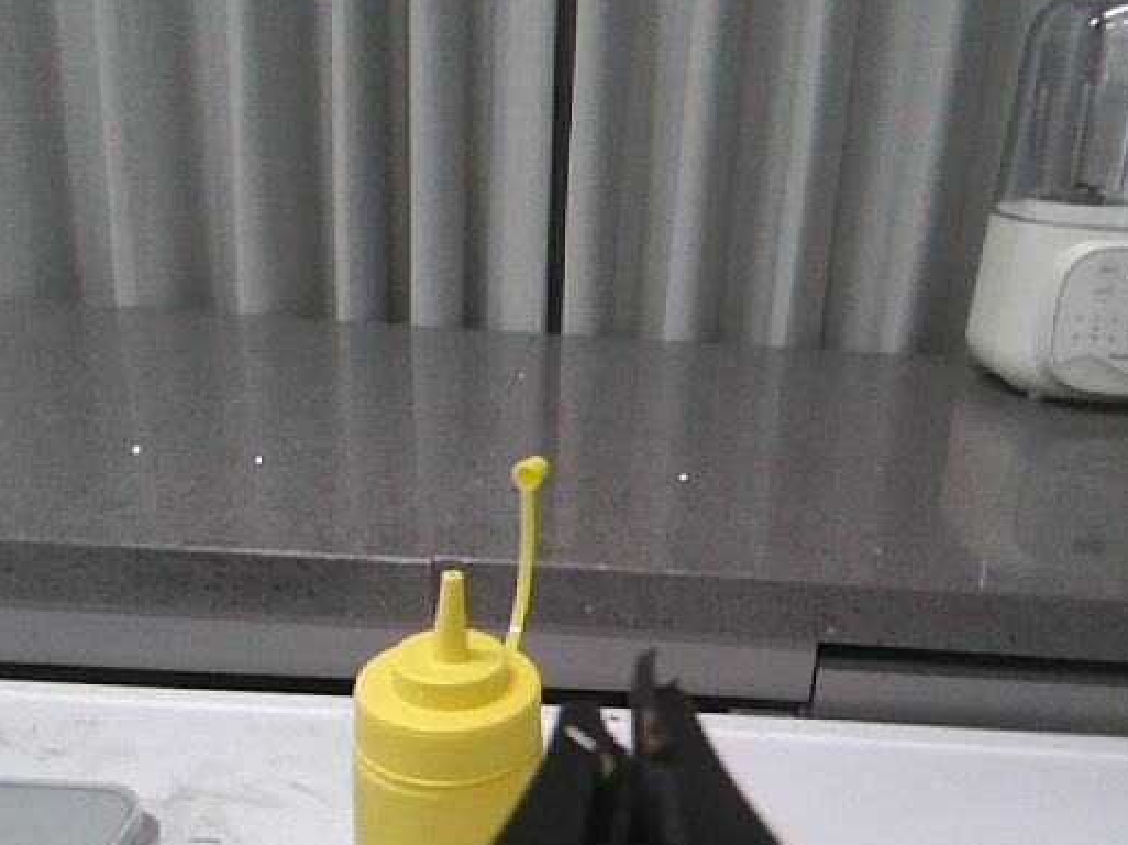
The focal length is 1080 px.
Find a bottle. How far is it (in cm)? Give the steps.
Pixel: (445, 700)
Endpoints: (356, 716), (539, 719)
Size in the image = sqrt((539 - 356)**2 + (719 - 716)**2) = 183 px
Physical size ~ 5.8 cm
Distance from the camera = focal length * physical size / size in the image = 1080 * 5.8 / 183 = 34.2 cm
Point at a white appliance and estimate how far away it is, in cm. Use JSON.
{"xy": [1109, 238], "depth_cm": 92.1}
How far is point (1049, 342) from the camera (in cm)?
95.8
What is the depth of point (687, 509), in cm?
70.4
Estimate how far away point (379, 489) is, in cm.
70.7
